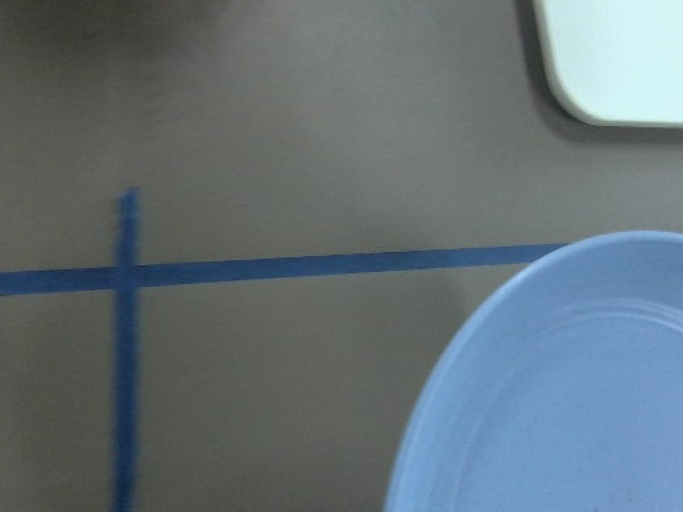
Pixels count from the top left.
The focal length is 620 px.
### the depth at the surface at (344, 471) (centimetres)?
28.2

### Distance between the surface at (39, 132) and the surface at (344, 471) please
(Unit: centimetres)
20.3

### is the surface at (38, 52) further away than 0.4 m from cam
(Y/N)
N.

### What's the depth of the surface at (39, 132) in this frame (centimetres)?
27.3

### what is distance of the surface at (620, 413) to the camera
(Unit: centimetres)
21.5

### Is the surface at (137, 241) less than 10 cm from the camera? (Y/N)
N.

